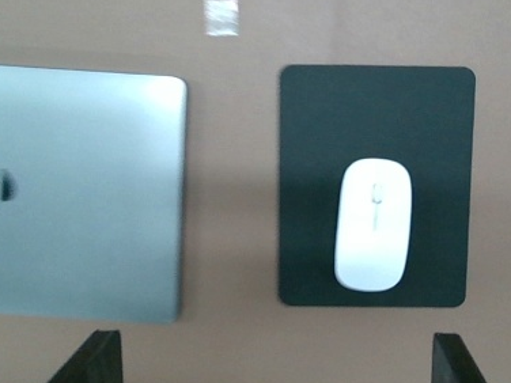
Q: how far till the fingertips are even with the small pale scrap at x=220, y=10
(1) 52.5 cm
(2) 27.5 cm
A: (2)
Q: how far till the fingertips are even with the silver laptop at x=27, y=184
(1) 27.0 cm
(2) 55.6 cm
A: (1)
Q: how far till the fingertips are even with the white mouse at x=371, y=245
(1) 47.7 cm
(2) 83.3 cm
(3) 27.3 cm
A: (3)
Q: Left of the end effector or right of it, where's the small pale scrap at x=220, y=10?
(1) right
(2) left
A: (2)
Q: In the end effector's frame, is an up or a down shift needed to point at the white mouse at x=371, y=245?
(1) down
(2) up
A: (1)
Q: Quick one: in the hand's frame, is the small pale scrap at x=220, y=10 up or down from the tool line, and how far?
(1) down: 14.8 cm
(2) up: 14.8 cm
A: (2)
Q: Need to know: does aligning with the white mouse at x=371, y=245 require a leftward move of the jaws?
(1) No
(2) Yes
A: (1)
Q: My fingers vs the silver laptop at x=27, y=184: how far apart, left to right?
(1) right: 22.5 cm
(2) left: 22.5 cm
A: (2)
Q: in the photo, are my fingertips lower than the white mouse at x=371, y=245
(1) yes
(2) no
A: (1)
